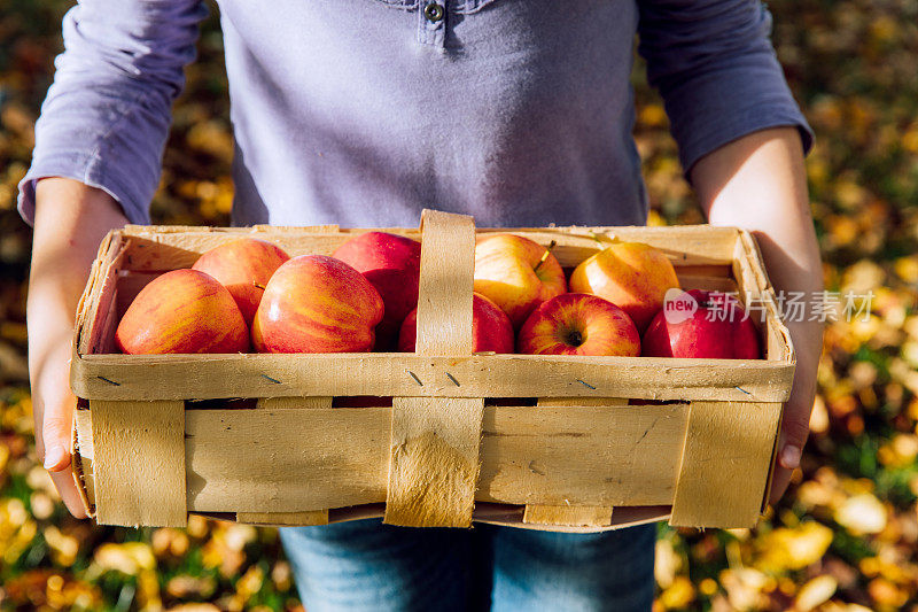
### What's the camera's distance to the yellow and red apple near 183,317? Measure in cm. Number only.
66.6

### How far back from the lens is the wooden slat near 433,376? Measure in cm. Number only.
64.0

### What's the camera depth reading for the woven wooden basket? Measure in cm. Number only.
64.7

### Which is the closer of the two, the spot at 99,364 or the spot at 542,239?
spot at 99,364

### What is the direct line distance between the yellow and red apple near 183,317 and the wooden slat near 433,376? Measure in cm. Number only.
15.5

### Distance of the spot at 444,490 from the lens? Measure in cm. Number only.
67.2

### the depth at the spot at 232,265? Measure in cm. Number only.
72.1

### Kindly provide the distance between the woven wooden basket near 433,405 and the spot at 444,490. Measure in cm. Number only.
5.9

